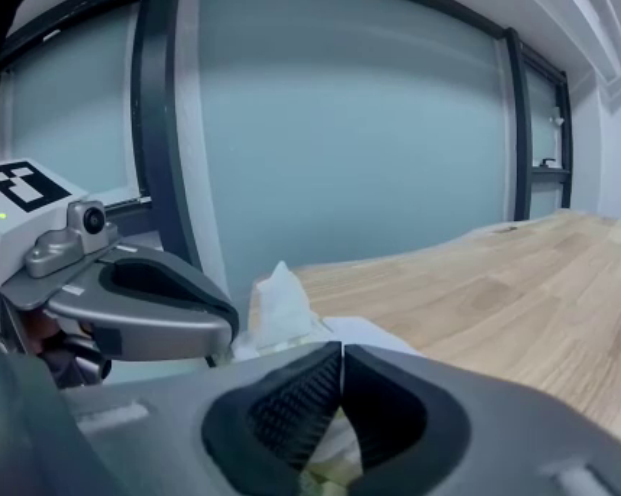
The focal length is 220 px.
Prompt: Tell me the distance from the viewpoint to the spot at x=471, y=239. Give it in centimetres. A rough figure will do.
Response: About 47 centimetres from the camera.

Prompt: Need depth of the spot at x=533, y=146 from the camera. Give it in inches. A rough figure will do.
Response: It's about 36 inches away.

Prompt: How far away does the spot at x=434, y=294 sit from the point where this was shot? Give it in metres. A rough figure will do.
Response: Estimated at 0.29 metres.

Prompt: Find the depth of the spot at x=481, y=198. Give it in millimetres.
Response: 915 millimetres.

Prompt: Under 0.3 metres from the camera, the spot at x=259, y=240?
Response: Nope.

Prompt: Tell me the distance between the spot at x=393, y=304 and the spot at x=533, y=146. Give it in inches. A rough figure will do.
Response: About 65 inches.

